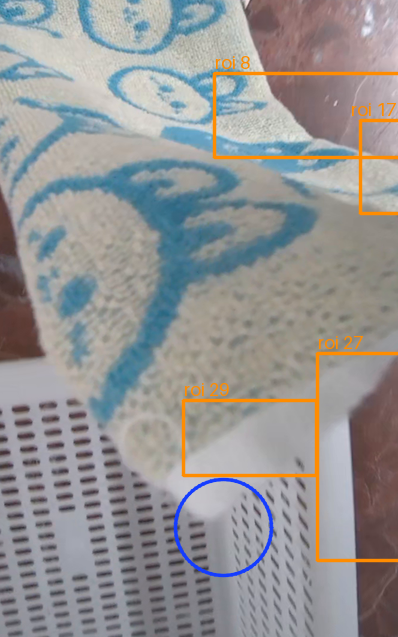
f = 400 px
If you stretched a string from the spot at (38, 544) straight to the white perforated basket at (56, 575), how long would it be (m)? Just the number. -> 0.028
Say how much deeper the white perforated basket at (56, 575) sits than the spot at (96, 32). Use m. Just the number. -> 0.144
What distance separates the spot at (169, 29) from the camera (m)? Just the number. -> 0.167
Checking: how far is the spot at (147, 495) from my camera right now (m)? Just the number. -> 0.298
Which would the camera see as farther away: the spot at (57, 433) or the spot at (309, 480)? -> spot at (57, 433)
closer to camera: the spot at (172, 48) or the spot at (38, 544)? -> spot at (172, 48)
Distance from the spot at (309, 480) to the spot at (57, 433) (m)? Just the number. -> 0.152
